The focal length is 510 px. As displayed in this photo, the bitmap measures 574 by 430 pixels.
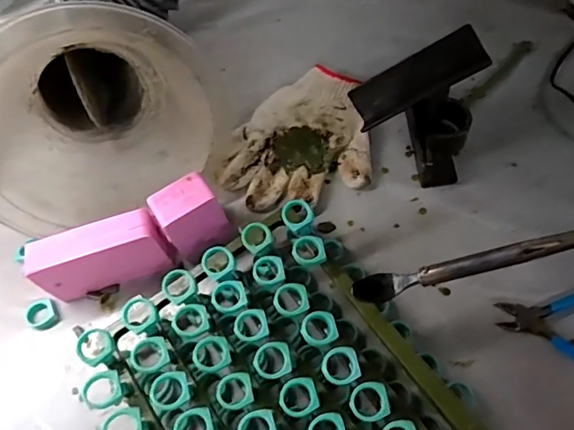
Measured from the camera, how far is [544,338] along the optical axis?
0.426 metres

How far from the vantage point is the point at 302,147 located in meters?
0.554

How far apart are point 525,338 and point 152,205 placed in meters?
0.347

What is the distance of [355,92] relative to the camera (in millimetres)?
515

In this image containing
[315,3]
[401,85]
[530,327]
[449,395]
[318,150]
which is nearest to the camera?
[449,395]

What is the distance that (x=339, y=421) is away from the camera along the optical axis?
0.367m

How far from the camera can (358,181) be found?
521 millimetres

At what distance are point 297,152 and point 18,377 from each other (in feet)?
1.092

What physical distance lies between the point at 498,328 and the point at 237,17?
20.73 inches

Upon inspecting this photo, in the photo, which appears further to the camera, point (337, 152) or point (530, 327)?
point (337, 152)

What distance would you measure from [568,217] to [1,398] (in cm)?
54.9

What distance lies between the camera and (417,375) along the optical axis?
39.0 cm

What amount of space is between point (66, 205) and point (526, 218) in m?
0.452

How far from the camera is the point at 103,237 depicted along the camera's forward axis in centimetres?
46.2

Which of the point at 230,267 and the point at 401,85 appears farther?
the point at 401,85

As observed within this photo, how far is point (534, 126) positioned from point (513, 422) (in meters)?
0.321

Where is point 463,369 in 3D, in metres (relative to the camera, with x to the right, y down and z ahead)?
(0.150, 0.131, 0.425)

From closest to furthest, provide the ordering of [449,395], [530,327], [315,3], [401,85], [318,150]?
[449,395] < [530,327] < [401,85] < [318,150] < [315,3]

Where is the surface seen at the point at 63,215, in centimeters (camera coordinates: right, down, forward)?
(-20.2, 0.0, 48.8)

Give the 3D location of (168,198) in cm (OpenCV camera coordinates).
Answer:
(-10.5, -1.5, 47.1)

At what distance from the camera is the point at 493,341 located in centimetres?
43.1

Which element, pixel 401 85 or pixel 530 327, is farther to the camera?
pixel 401 85

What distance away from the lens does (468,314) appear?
1.459 ft
